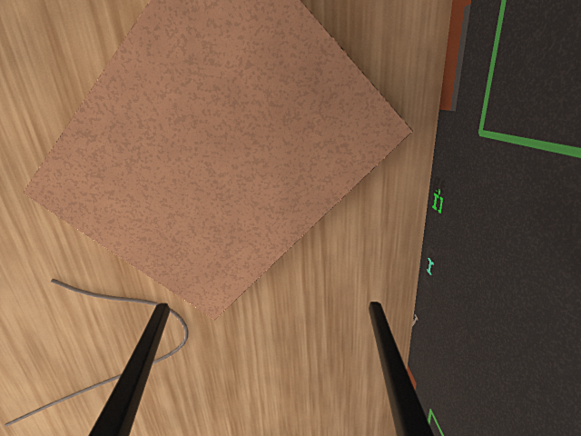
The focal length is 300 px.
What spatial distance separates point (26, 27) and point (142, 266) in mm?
180

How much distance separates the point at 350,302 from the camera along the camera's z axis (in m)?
0.297

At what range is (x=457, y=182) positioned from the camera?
0.698 feet

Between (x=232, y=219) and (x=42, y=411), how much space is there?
332 millimetres

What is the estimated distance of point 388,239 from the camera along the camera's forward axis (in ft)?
0.890

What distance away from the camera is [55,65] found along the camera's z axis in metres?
0.209

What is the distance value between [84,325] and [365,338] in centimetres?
27.9

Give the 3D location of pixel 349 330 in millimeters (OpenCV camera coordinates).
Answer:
(61, 115, 310)

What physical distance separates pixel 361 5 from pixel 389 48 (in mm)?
33

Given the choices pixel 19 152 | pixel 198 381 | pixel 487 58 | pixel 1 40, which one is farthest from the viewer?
pixel 198 381

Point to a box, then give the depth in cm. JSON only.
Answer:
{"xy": [216, 143], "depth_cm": 21.3}

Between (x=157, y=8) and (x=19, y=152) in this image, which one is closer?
(x=157, y=8)

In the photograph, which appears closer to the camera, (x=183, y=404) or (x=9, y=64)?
(x=9, y=64)

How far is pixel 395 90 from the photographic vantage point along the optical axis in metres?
0.224

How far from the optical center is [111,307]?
0.944 feet

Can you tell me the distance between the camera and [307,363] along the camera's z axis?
1.067ft

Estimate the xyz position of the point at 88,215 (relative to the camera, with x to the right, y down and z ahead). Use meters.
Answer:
(-0.153, -0.002, 0.230)

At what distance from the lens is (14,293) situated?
0.278 m
